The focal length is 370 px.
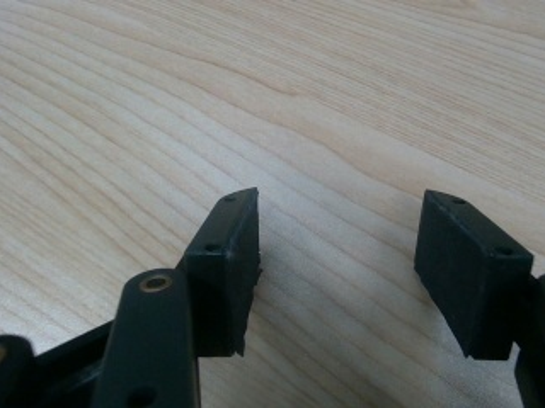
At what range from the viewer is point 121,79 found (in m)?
0.154

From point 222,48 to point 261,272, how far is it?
4.04 inches

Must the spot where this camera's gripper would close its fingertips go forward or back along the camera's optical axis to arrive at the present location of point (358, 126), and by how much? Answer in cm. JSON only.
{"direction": "forward", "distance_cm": 2.2}

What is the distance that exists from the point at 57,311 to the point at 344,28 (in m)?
0.153

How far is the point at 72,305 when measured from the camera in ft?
0.351

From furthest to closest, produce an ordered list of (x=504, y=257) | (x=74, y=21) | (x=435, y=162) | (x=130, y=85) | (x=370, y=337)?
(x=74, y=21), (x=130, y=85), (x=435, y=162), (x=370, y=337), (x=504, y=257)

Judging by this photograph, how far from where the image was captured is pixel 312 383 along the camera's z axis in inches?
3.61

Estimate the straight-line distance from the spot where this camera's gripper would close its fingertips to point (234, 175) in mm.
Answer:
37

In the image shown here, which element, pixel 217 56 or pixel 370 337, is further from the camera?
pixel 217 56

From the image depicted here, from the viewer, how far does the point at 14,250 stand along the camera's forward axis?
117mm

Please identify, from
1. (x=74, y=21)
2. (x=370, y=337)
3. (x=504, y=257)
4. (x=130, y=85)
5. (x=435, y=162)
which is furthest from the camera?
(x=74, y=21)

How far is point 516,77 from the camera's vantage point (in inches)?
5.54

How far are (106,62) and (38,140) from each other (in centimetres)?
4.4

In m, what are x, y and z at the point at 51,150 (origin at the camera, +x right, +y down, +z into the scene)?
(-0.078, -0.019, 0.137)

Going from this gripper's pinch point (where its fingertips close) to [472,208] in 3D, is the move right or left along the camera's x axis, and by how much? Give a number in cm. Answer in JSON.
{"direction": "right", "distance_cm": 2.7}

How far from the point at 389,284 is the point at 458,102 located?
0.080m

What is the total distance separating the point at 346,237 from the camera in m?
0.111

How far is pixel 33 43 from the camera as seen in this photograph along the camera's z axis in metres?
0.169

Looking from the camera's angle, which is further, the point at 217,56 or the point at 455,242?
the point at 217,56

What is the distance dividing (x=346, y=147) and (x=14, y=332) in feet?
0.368

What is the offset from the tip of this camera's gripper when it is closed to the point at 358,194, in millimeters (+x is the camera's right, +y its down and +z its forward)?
(10, -9, 7)

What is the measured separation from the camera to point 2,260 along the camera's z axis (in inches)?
4.56

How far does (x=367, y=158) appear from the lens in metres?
0.125

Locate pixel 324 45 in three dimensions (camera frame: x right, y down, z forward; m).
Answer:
(0.022, -0.068, 0.157)

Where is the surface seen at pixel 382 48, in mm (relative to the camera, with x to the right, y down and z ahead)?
(47, -66, 154)

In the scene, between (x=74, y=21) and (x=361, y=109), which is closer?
(x=361, y=109)
